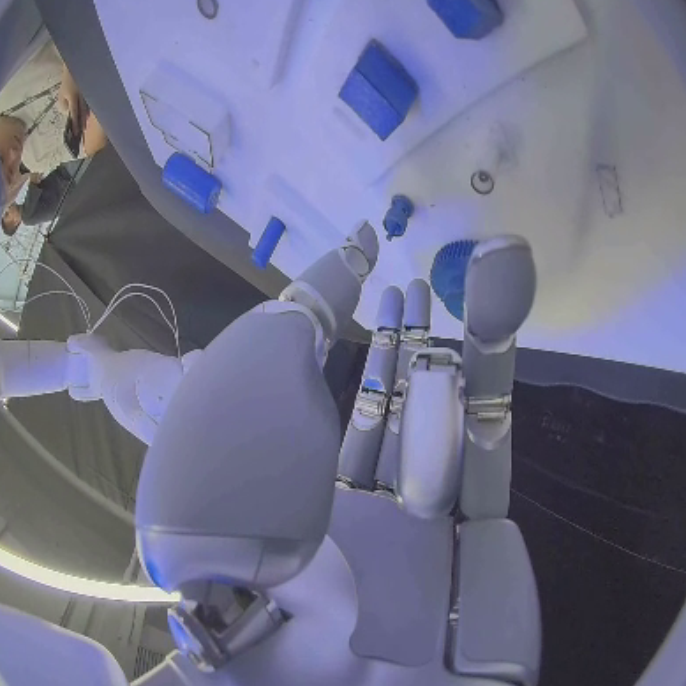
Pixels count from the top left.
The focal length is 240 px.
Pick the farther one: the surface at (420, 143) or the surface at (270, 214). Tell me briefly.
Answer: The surface at (270, 214) is the more distant one.
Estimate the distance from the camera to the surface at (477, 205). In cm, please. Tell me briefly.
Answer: Approximately 10.6 cm.
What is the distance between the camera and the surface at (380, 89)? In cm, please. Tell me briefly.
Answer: 6.4 cm.
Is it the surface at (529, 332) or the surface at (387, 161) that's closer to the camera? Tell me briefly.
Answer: That would be the surface at (387, 161).
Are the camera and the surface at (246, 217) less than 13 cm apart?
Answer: no
